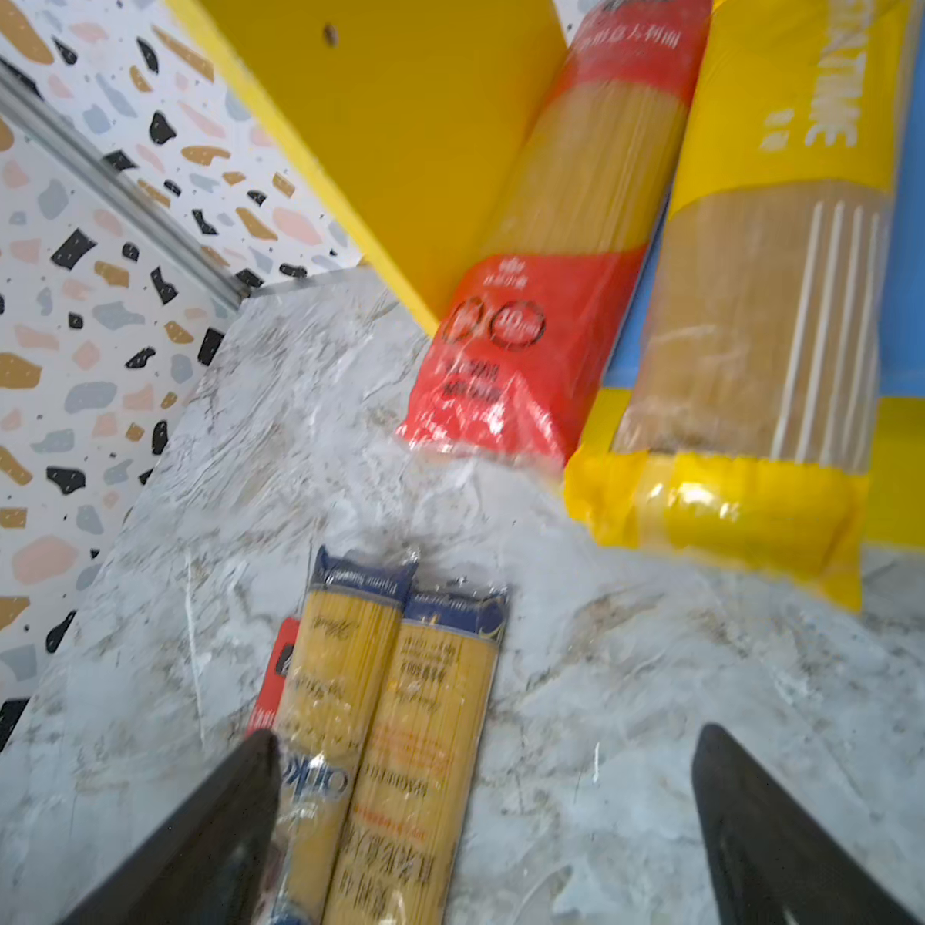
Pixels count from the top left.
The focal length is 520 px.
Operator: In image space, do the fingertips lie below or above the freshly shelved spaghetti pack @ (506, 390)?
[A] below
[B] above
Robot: A
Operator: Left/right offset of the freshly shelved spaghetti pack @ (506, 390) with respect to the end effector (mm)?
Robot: 9 millimetres to the right
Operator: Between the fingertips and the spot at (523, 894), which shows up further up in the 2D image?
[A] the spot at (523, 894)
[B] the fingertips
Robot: B
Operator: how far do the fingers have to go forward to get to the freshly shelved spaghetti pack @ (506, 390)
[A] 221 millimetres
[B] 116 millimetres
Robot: B
